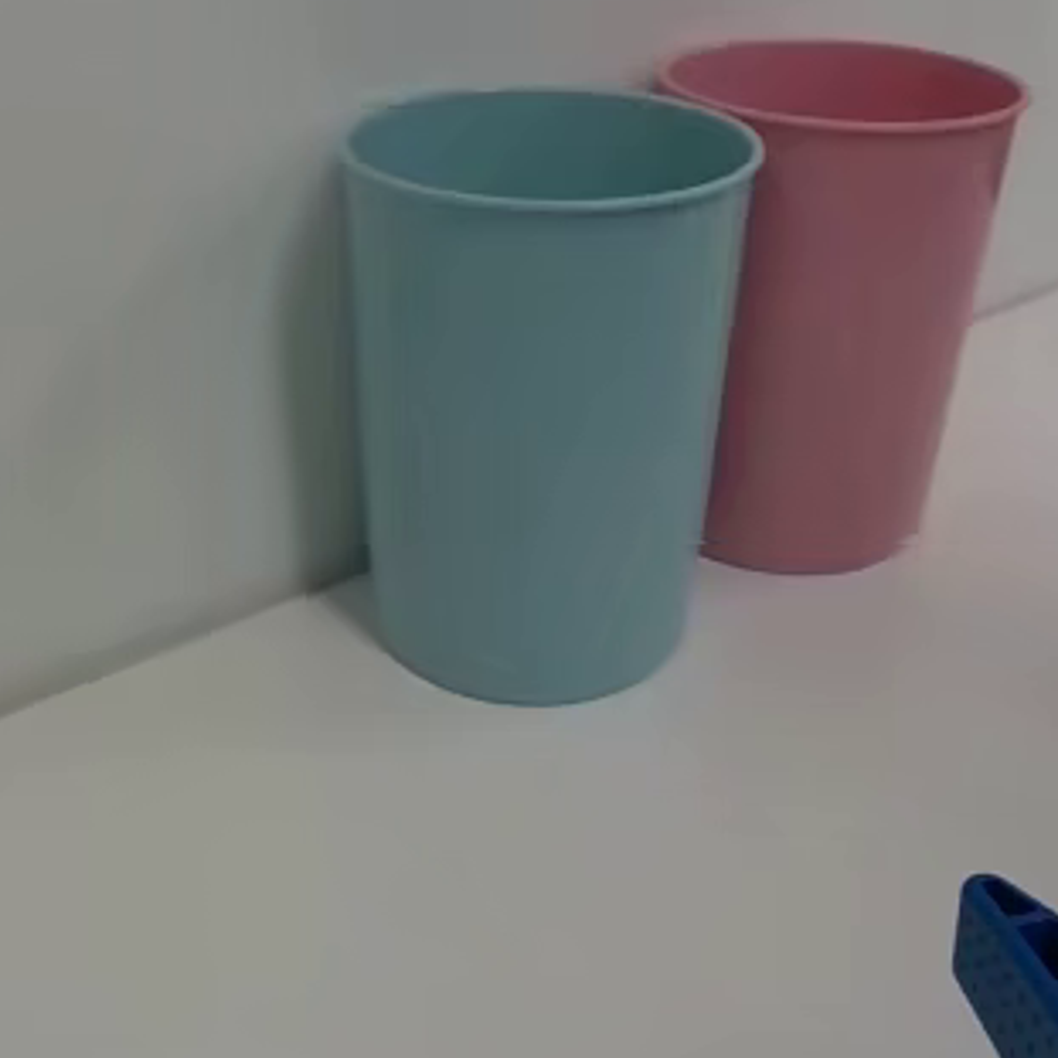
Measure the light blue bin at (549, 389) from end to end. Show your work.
Physical size ≈ 26.9 cm
Edge pixels: (552, 90), (552, 705)
Size in the image = 705 - 90 = 615 px
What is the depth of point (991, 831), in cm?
50.2
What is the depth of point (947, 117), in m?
0.65
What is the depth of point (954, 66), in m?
0.64
